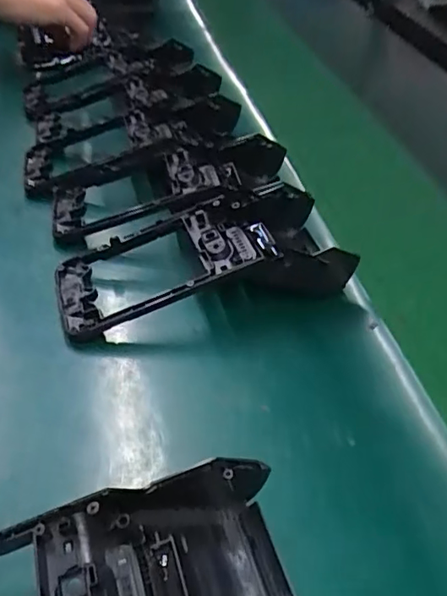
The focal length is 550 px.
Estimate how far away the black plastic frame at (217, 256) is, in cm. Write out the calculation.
Endpoints: (60, 320), (359, 258)
Real size: about 19.5 cm
Apparent size = sqrt((359 - 60)^2 + (320 - 258)^2) = 305 px
Distance = focal length * real size / apparent size = 550 * 19.5 / 305 = 35.2 cm
